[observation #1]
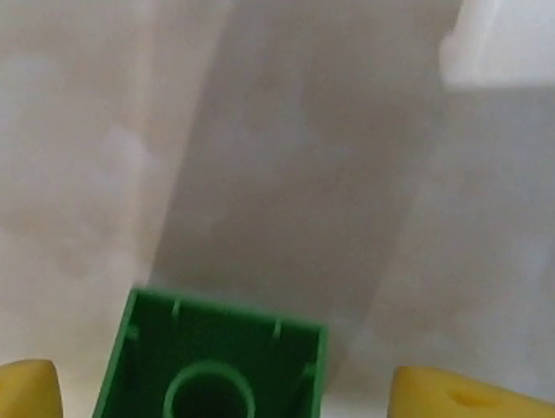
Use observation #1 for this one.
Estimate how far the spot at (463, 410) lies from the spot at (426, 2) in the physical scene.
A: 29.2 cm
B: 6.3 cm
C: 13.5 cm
B: 6.3 cm
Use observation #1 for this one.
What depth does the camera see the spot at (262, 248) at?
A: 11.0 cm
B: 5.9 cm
A: 11.0 cm
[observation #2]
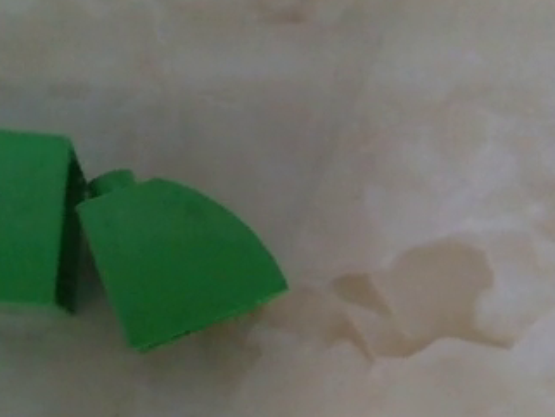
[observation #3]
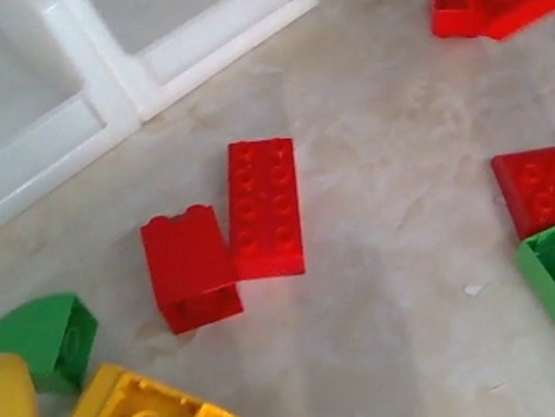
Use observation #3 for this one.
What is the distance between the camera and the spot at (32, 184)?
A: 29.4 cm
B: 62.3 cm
A: 29.4 cm
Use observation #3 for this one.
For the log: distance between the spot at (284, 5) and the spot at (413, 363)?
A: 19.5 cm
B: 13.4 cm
A: 19.5 cm
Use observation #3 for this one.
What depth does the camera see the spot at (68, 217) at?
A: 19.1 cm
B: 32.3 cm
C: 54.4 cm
B: 32.3 cm
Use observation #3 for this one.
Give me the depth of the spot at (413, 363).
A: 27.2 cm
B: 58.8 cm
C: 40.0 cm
A: 27.2 cm
